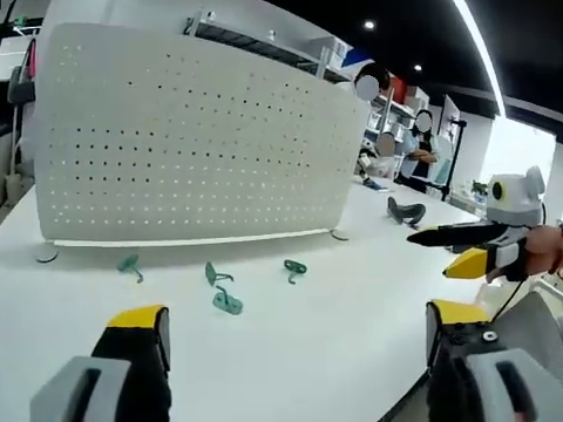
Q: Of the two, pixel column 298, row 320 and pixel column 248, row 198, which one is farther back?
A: Pixel column 248, row 198
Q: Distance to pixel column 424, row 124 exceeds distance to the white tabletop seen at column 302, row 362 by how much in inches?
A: 80 in
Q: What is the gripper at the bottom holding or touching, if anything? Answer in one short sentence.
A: The gripper isn't holding anything.
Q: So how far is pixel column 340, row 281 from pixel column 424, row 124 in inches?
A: 101 in
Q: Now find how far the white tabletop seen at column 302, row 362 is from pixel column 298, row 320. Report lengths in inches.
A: 3 in
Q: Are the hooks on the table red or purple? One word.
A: Green
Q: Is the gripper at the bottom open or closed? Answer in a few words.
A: It is open.
